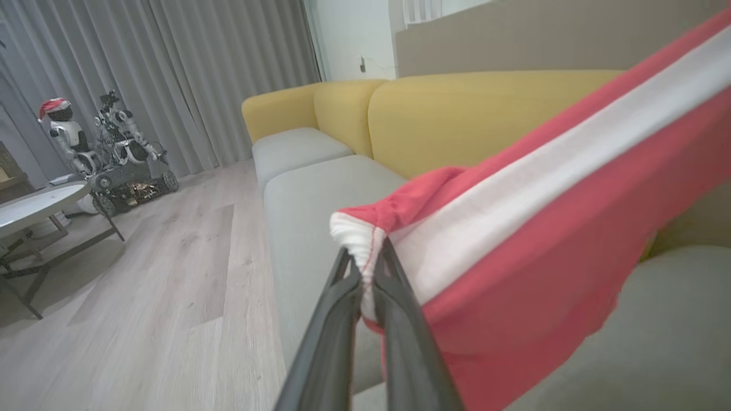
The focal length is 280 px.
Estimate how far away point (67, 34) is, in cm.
231.8
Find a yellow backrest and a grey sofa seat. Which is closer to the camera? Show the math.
Yellow backrest: pixel (448, 119), depth ≈ 82.8 cm
Grey sofa seat: pixel (323, 149), depth ≈ 168.2 cm
Compare the depths: 82.8 < 168.2
Answer: yellow backrest
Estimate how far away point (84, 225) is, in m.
2.30
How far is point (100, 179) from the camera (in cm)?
233.4
